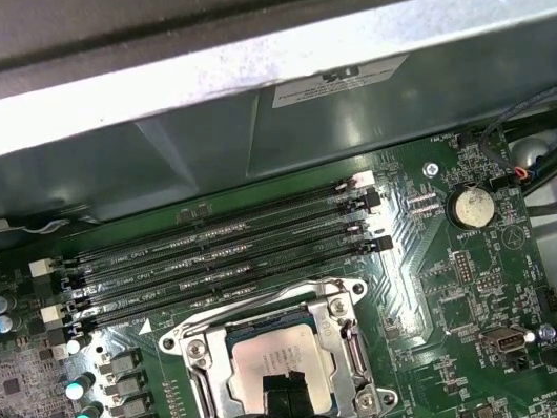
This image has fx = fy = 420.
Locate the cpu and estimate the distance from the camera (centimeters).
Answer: x=265, y=354, 19cm
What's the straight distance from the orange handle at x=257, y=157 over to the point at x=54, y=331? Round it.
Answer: I can't tell, because I don't see any orange handle.
